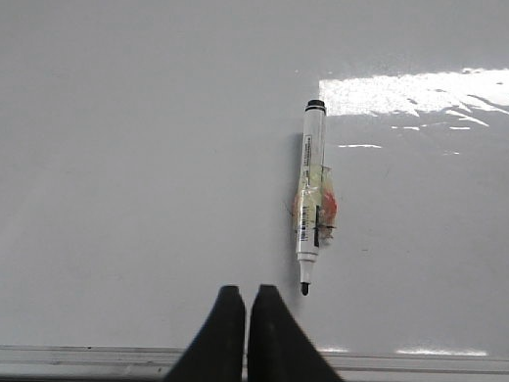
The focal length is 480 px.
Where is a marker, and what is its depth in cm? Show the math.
Pixel: (309, 198)
Endpoints: (304, 294), (315, 100)
Span in the image = √((315 − 304)² + (294 − 100)²) = 194 px
Real span ≈ 13.9 cm
Depth = focal length × real span / span in the image = 480 × 13.9 / 194 = 34.4 cm
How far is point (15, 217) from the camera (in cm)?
35.2
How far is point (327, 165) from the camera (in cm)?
35.8
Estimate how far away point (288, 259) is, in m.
0.333
